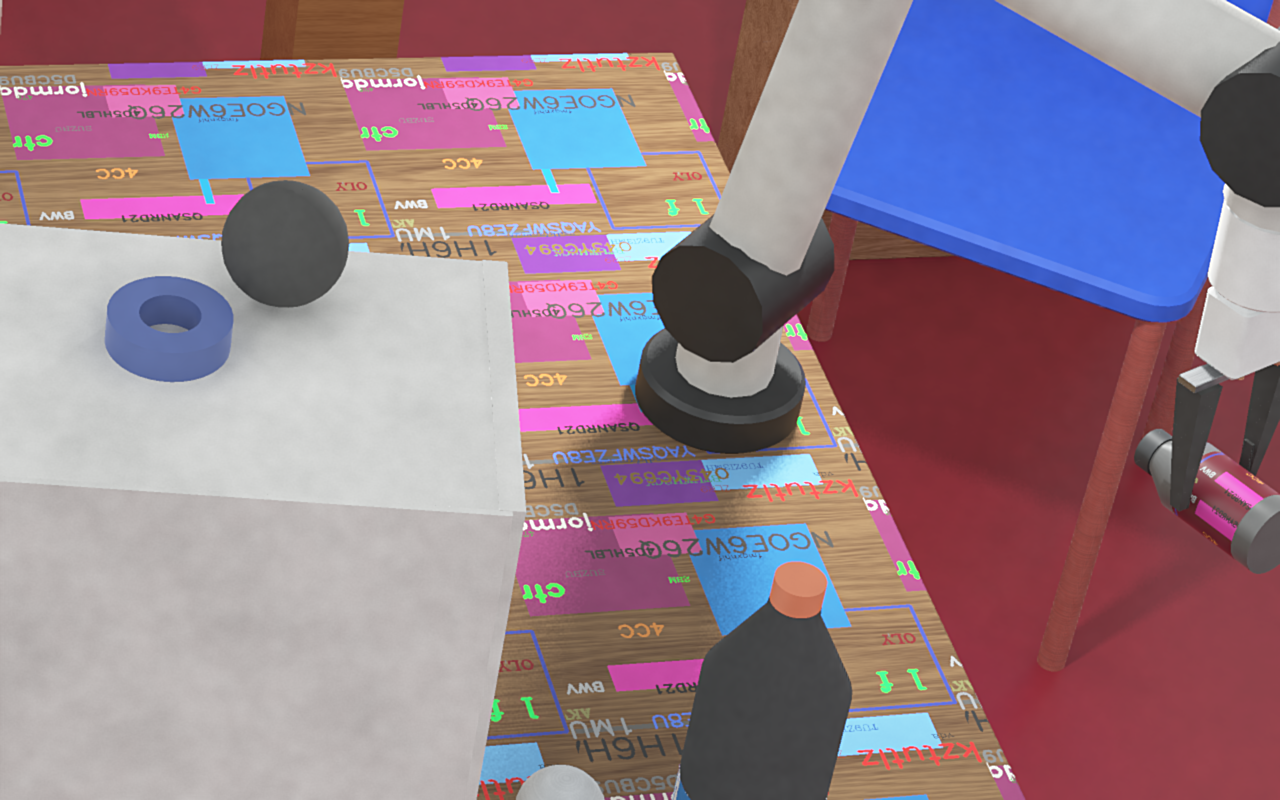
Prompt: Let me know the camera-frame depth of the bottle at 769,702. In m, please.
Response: The bottle at 769,702 sits about 2.10 metres away.

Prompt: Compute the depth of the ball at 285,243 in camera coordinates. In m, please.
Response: The depth is 1.92 metres.

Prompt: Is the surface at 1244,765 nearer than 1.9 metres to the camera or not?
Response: No

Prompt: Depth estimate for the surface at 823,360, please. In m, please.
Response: Close to 4.01 metres.

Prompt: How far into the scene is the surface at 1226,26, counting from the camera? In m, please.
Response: I'd say 2.32 metres.

